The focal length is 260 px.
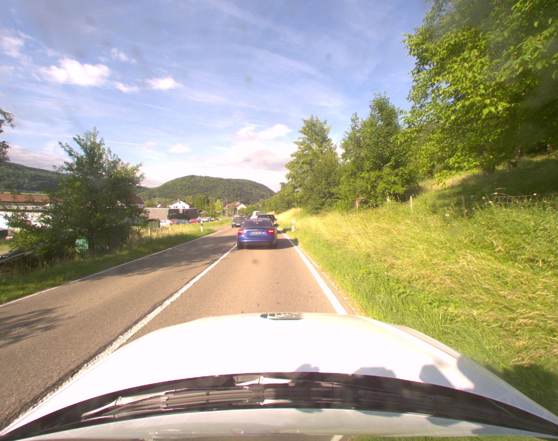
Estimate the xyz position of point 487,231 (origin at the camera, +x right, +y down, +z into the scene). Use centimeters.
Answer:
(498, 24, 621)

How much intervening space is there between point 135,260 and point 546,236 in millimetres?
11219

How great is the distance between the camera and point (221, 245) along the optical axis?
13.4m

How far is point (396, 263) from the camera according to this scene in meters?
6.25

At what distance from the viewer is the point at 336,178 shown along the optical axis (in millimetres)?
27789

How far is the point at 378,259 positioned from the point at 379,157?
1167 cm

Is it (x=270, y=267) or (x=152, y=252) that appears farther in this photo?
(x=152, y=252)

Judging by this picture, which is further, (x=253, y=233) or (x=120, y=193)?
(x=120, y=193)

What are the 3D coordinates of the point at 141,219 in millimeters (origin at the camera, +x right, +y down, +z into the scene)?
(-6910, -40, 13033)

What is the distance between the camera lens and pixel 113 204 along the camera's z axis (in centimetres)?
1211

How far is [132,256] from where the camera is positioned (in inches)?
379

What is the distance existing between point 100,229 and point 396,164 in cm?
1630

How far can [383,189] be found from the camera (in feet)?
56.8

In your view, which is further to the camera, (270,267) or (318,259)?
(318,259)

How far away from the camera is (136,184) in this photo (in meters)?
11.7

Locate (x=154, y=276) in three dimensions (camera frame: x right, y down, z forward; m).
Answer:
(-3.13, 1.39, 6.56)

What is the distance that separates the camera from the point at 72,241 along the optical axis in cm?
1025

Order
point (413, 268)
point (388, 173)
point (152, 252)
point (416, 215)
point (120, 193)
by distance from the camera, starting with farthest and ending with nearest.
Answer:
point (388, 173), point (120, 193), point (152, 252), point (416, 215), point (413, 268)

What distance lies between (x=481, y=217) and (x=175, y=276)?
27.4ft

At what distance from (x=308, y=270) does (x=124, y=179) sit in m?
8.93

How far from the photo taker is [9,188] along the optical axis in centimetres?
919

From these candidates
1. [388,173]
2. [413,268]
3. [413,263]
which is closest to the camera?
[413,268]

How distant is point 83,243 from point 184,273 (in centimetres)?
733
